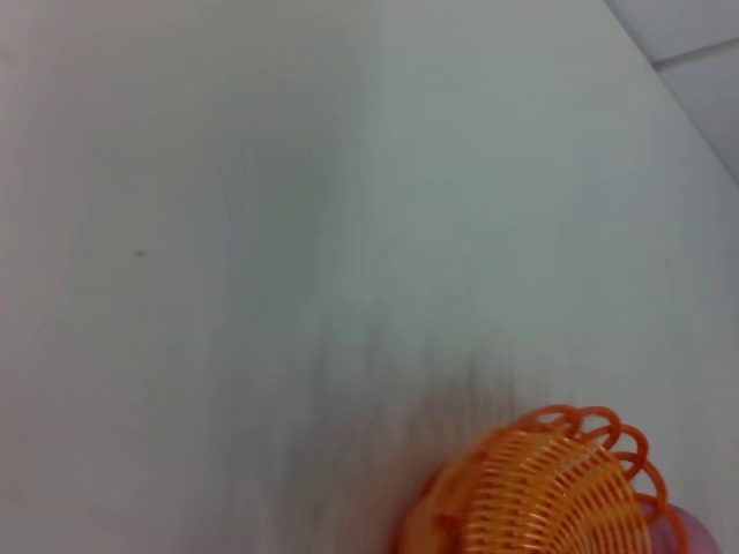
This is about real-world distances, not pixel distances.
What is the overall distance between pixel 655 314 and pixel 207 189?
337 mm

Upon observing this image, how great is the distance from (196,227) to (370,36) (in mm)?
105

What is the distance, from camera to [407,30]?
0.835ft

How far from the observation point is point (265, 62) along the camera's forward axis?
0.647 ft

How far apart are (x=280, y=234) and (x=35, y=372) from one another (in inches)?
2.97

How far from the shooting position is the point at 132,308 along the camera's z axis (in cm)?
15.6

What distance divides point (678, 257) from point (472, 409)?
28.8 cm

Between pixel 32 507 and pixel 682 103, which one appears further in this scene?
pixel 682 103

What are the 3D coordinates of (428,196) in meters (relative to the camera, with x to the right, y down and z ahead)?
(0.024, -0.030, 0.255)

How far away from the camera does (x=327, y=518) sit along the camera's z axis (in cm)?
19.5

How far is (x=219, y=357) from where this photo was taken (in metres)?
0.173

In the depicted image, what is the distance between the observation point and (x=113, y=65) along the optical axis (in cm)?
16.0

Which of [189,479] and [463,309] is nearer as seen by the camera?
[189,479]

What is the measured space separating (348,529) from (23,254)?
0.381 ft

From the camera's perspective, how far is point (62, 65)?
15.0 cm

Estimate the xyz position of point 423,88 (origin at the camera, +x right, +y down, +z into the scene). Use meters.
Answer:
(0.023, -0.071, 0.260)

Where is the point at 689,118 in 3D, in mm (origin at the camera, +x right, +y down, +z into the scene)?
(255, -126, 552)

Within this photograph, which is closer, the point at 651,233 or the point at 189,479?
the point at 189,479

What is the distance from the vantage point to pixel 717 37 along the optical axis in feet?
1.553

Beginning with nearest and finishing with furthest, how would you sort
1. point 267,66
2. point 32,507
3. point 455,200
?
point 32,507 < point 267,66 < point 455,200

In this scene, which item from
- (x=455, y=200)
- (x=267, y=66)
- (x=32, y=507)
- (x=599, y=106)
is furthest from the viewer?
(x=599, y=106)

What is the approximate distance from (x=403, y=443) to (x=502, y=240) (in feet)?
0.364

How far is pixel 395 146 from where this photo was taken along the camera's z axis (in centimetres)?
24.2
